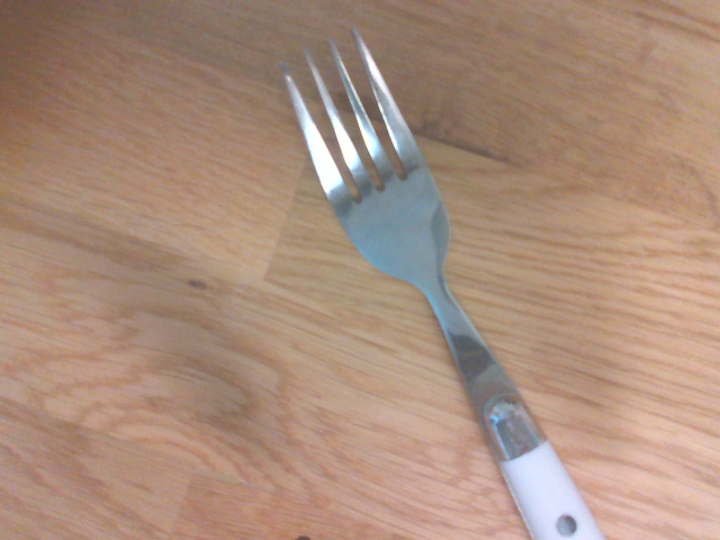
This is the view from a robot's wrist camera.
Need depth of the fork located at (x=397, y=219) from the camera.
17.7 centimetres
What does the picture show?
A metal fork with a white handle lies on a wooden surface with visible grain.
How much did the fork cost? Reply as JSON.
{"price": null, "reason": "can't tell from the photo"}
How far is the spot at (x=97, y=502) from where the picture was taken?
17.2 centimetres
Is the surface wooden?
Yes, it looks like wood.
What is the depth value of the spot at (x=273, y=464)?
17.3 centimetres
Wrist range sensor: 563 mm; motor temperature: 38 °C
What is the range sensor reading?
563 mm
